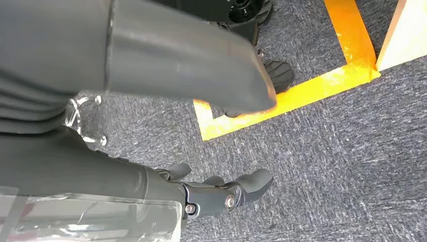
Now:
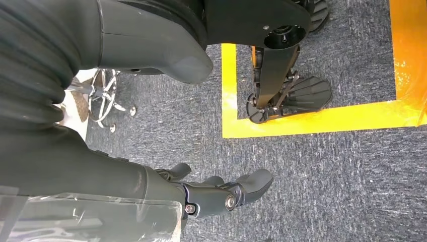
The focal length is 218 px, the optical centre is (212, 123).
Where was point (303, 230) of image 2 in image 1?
[302, 205]
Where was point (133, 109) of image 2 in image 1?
[103, 138]
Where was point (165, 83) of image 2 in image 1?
[133, 104]
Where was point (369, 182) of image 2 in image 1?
[346, 141]
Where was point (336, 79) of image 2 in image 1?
[293, 60]
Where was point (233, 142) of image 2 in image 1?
[215, 142]
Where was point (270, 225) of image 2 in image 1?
[270, 211]
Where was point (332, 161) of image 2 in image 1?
[309, 132]
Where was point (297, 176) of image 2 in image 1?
[283, 155]
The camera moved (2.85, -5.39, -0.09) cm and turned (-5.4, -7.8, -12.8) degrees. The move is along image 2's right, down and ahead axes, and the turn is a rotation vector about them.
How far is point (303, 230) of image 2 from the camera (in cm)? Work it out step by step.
Same point in image 1: (302, 205)
Lens distortion: small
With the camera's turn undone = (302, 205) rotated by (5.4, 7.8, 12.8) degrees = (315, 208)
Shift in y = 208 - 230 = -22 px
Pixels from centre = 208 - 123 = 85 px
Depth = (focal length * move down - pixels from centre * move ahead) / shift = (218 * (-5.39) - 85 * (-0.09)) / (-22) = (-1175.02 - (-7.65)) / (-22) = -1167.37 / (-22) = 53.1 cm
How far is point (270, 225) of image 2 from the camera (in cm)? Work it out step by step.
Same point in image 1: (270, 211)
Lens distortion: small
With the camera's turn undone = (270, 211) rotated by (5.4, 7.8, 12.8) degrees = (281, 205)
Shift in y = 205 - 225 = -20 px
Pixels from centre = 205 - 123 = 82 px
Depth = (focal length * move down - pixels from centre * move ahead) / shift = (218 * (-5.39) - 82 * (-0.09)) / (-20) = (-1175.02 - (-7.38)) / (-20) = -1167.64 / (-20) = 58.4 cm
